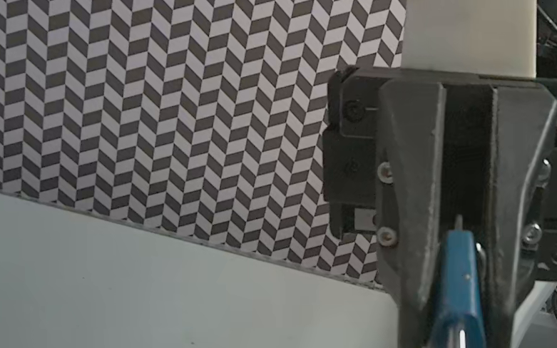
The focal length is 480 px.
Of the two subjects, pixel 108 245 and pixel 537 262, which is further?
pixel 108 245

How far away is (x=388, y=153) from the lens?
13.0 cm

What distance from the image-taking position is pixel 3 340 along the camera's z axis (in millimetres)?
616

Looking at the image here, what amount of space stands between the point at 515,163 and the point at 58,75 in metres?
0.772

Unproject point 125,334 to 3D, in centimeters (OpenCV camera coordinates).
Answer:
(-15.4, 16.7, 63.5)

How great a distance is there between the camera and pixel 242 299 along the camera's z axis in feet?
2.294

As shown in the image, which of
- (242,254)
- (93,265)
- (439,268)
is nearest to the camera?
(439,268)

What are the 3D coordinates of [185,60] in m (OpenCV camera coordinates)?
(-0.118, -0.148, 0.744)

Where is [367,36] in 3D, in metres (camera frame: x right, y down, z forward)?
(0.127, -0.180, 0.667)

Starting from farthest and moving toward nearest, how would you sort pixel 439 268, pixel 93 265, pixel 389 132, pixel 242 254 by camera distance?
pixel 242 254 > pixel 93 265 > pixel 389 132 > pixel 439 268

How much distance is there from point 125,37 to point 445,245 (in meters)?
0.707

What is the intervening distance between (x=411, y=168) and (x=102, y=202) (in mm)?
803

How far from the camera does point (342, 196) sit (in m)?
0.171

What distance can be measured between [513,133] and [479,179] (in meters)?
0.028

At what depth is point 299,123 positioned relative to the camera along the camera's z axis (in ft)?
2.451

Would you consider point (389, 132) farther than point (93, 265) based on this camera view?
No

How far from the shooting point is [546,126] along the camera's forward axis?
0.119m

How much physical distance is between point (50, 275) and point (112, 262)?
0.062 m

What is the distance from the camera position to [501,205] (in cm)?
10.7

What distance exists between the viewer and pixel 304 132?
0.752 metres

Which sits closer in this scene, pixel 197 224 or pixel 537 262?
pixel 537 262

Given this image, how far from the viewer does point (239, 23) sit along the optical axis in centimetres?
70.4

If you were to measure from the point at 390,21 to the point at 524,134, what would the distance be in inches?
22.52
